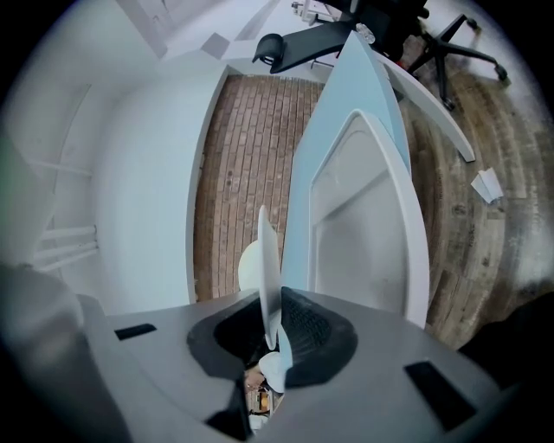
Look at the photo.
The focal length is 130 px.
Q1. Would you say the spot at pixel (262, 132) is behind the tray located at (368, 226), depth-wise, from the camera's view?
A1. Yes

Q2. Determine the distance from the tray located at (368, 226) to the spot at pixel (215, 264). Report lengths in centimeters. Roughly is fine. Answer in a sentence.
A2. From the tray located at (368, 226) to the spot at pixel (215, 264) it is 104 cm.

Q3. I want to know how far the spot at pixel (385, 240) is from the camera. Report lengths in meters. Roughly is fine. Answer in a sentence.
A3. The distance between the lens and the spot at pixel (385, 240) is 0.09 m.

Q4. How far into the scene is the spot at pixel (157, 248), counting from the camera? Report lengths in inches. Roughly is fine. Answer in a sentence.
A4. The depth of the spot at pixel (157, 248) is 30 in.

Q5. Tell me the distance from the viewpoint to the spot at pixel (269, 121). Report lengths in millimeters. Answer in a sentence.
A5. The camera sees the spot at pixel (269, 121) at a depth of 868 mm.

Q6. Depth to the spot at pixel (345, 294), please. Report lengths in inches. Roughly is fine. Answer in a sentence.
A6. The spot at pixel (345, 294) sits 6 in from the camera.

